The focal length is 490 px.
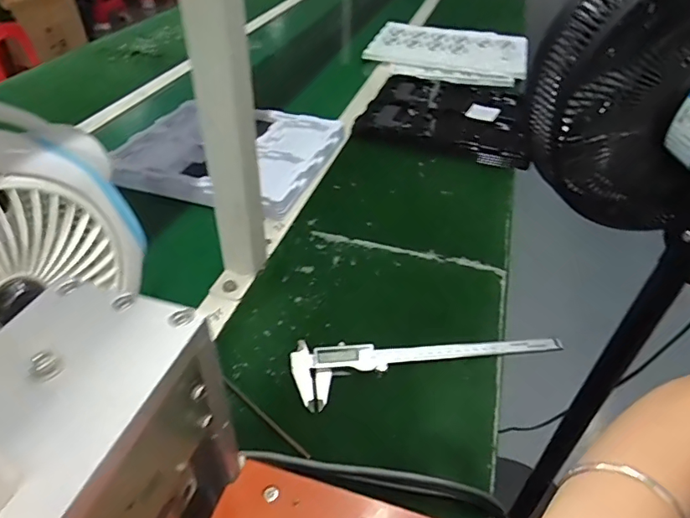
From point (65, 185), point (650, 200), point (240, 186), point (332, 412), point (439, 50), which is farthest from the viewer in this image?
point (439, 50)

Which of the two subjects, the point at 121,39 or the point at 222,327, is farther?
the point at 121,39

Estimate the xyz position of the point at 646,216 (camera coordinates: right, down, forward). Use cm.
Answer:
(37.5, -5.3, 60.7)

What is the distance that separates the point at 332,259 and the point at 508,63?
803mm

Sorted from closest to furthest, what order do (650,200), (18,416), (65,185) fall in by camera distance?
(18,416), (65,185), (650,200)

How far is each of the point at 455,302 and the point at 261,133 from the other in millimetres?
476

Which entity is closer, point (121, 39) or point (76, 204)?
point (76, 204)

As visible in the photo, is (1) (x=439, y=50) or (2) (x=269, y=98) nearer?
(1) (x=439, y=50)

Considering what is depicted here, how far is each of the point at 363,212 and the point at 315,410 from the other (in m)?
0.343

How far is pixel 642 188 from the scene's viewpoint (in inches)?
23.29

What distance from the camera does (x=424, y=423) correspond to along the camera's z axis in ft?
1.492

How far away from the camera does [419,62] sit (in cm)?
114.0

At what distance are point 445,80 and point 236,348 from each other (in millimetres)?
834

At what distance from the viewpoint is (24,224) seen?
0.358 metres

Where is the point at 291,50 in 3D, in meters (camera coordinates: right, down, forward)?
(-0.269, -1.053, 2.467)

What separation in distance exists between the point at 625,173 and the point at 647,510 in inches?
18.43

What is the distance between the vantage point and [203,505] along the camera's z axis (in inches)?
11.64

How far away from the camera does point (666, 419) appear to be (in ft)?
0.988

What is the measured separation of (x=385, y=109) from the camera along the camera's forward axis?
904mm

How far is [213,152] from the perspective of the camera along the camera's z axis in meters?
0.490

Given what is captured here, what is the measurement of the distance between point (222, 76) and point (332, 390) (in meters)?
0.308

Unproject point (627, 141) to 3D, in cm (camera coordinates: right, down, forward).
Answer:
(32.6, -13.6, 56.3)

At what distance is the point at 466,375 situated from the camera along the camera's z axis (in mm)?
495
